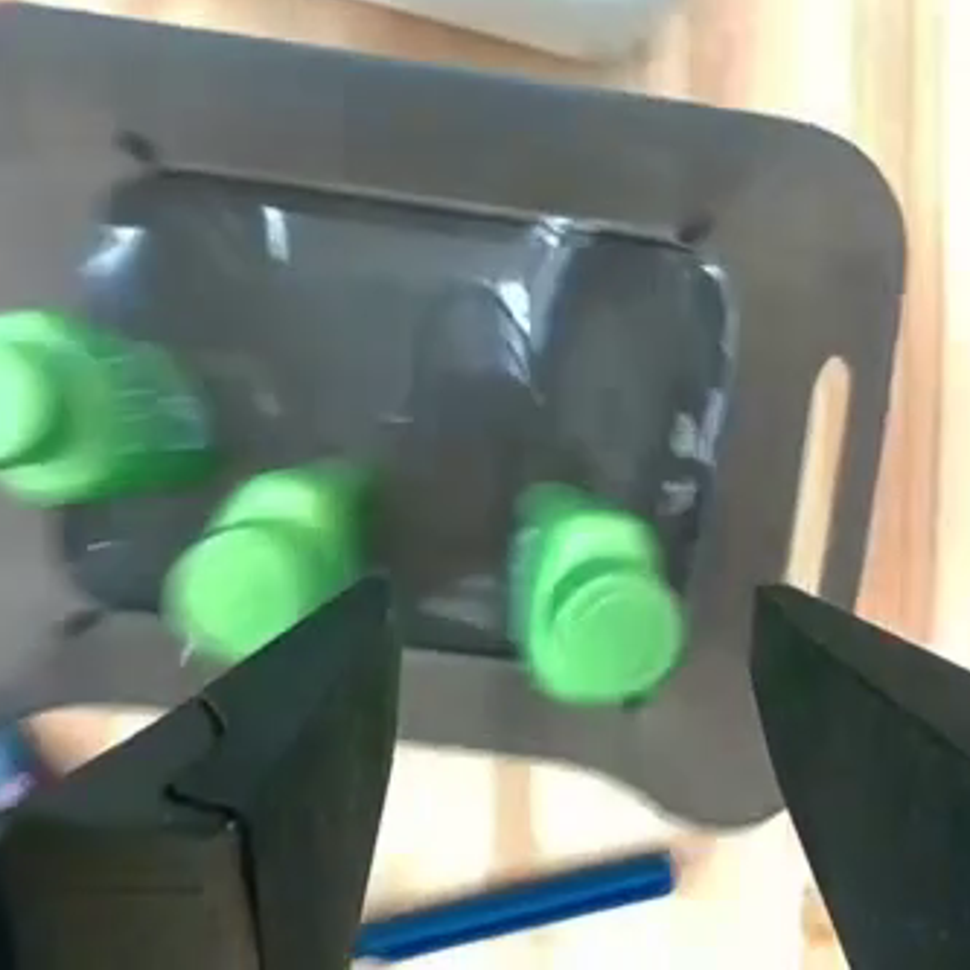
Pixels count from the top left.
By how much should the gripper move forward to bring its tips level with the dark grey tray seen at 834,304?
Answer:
Roughly 9.1 centimetres.
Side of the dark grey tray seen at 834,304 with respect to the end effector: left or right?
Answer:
Confirmed: right.
